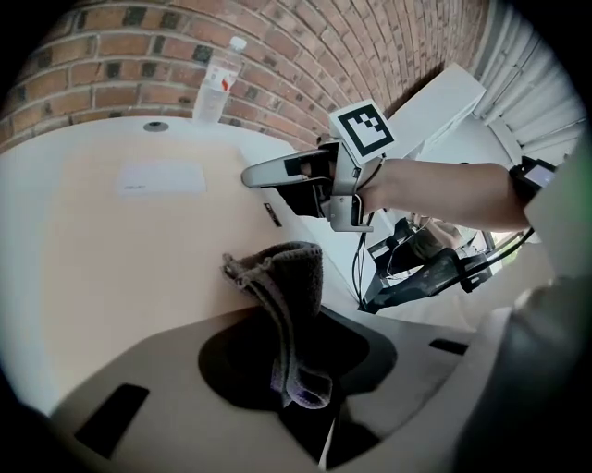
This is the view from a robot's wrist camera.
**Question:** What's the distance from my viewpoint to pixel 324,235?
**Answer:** Roughly 33cm from the viewpoint.

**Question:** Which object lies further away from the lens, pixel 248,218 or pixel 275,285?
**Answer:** Pixel 248,218, it's more distant.

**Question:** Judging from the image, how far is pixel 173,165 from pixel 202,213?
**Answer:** It's about 7cm.

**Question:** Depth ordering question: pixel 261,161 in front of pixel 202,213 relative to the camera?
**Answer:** nope

